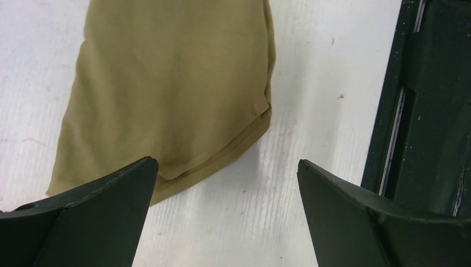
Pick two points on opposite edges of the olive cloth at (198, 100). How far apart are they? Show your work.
Real span ≈ 16.3 cm
Edge pixels: (71, 92), (270, 106)
Span in the image = sqrt((270 - 71)^2 + (106 - 92)^2) = 199 px
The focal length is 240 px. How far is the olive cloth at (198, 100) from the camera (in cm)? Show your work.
Depth = focal length * real span / span in the image = 240 * 16.3 / 199 = 19.7 cm
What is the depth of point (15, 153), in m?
0.200
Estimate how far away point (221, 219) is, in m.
0.216
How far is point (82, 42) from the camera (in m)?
0.201
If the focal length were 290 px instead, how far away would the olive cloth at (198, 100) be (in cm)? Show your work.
Depth = focal length * real span / span in the image = 290 * 16.3 / 199 = 23.8 cm
